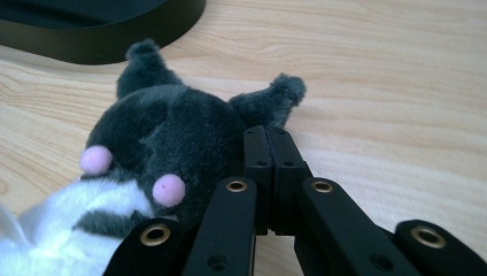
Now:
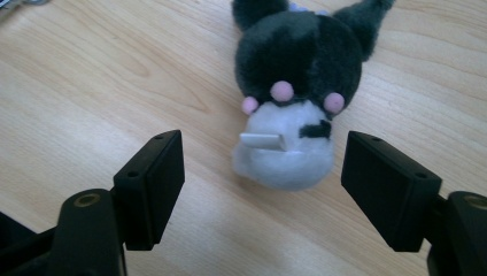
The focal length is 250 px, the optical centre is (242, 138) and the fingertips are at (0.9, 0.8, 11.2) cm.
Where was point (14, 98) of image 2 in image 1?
out of view
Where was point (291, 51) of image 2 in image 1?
[132, 116]
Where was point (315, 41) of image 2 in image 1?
[167, 109]
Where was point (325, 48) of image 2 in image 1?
[178, 118]
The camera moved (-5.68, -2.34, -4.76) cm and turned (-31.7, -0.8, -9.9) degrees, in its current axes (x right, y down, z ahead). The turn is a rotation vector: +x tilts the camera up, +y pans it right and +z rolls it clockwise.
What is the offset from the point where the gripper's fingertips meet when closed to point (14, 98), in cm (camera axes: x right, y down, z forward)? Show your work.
Same point in image 1: out of view, so can't triangulate
Depth by eye ≈ 17.6 cm
Right of the camera ≈ -16.2 cm
Down from the camera ≈ -2.9 cm
From the fingertips = (right, down, depth) − fingertips = (-16.2, -2.9, 17.6) − (0.9, 0.8, 11.2) = (-17.1, -3.7, 6.4) cm
If I closed now, would that point be between the fingertips? no
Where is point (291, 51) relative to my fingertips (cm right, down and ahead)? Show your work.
Same point in image 1: (132, 116)
Lens distortion: small
Without the rotation = (132, 116) rotated by (31.7, 0.8, 9.9) degrees = (128, -74)
Shift in x = 128 − 291 = -163 px
Pixels from centre = 128 − 242 = -114 px
Depth = (focal length × move right − pixels from centre × move ahead) ÷ shift = (250 × (-5.68) − (-114) × (-4.76)) ÷ (-163) = (-1420 − 542.64) ÷ (-163) = -1962.64 ÷ (-163) = 12.0 cm
Right of the camera = (x − centre x) × depth ÷ focal length = (291 − 242) × 12.0 ÷ 250 = 2.4 cm
Down from the camera = (y − centre y) × depth ÷ focal length = (51 − 138) × 12.0 ÷ 250 = -4.2 cm
From the fingertips = (right, down, depth) − fingertips = (2.4, -4.2, 12.0) − (0.9, 0.8, 11.2) = (1.5, -5.0, 0.8) cm
If I closed now, would that point be between the fingertips? no
